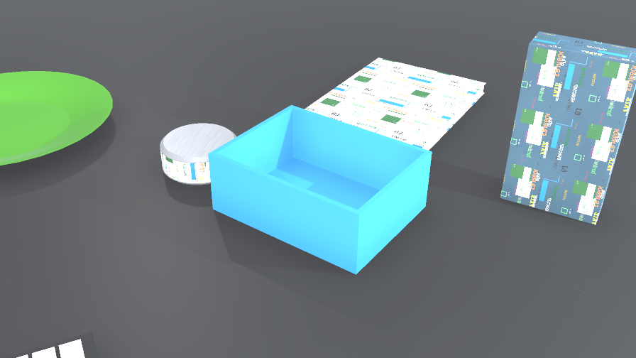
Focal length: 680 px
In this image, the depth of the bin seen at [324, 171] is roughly 75.3 cm.
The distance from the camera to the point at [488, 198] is 71.7 cm.
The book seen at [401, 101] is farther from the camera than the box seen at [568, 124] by 23.4 cm.
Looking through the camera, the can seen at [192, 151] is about 72.3 cm away.
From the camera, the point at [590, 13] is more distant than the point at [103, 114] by 41.2 cm.
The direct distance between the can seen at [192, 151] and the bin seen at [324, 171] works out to 14.6 cm.
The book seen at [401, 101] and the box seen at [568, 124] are 27.2 cm apart.
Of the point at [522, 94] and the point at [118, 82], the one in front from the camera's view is the point at [522, 94].
